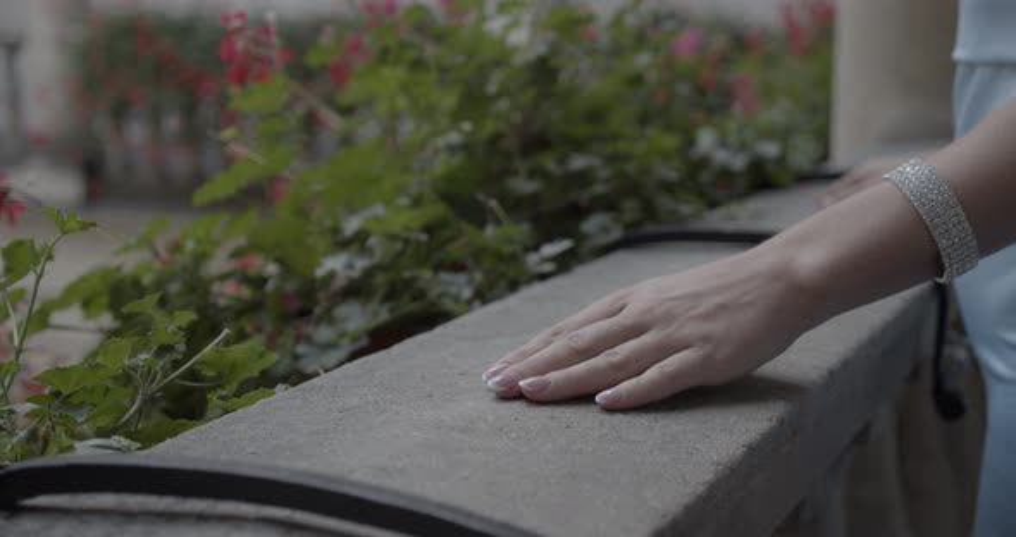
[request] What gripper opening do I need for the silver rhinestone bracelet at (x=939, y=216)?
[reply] 19 mm.
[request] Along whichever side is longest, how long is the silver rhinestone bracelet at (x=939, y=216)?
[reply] 62 mm.
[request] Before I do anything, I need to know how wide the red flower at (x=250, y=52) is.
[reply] 60 mm.
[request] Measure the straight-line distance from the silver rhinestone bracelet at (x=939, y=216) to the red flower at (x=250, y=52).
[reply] 661 mm.
